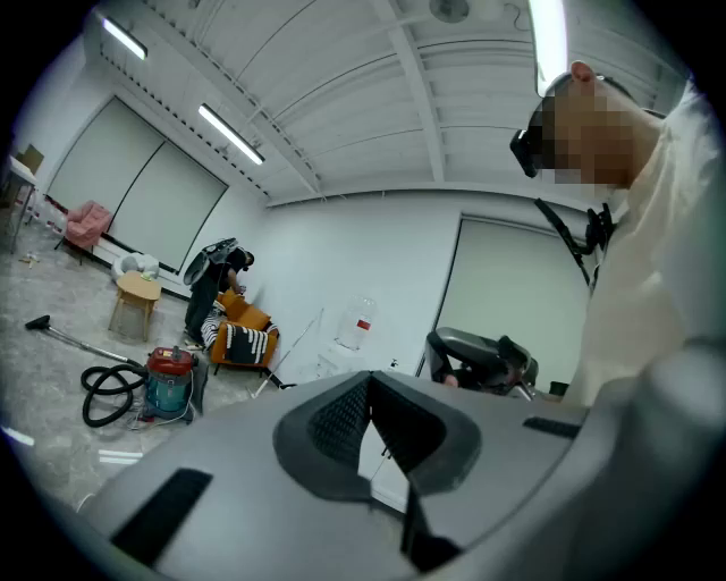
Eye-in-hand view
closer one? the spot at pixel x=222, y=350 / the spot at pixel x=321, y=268 the spot at pixel x=222, y=350
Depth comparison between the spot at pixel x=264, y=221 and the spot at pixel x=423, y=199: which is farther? the spot at pixel x=264, y=221
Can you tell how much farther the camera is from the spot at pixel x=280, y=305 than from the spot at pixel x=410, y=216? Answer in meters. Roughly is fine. approximately 0.4 metres
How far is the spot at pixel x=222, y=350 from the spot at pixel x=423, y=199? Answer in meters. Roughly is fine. approximately 2.7 metres
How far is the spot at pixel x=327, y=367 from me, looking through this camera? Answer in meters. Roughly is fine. approximately 1.2 metres
